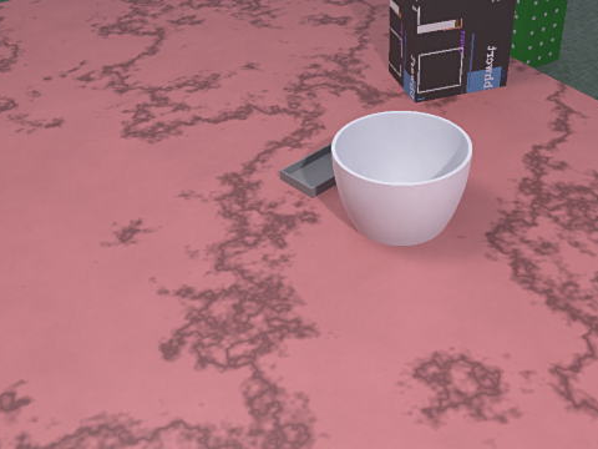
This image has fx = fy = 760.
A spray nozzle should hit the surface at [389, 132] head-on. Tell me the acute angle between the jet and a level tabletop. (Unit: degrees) 6
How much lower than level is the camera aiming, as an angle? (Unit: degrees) 38
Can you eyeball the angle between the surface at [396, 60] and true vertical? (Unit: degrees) 0
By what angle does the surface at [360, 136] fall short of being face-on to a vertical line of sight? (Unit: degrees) 85
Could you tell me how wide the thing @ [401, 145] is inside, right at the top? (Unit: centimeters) 10.0
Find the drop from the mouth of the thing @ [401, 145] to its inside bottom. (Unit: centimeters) 6.0
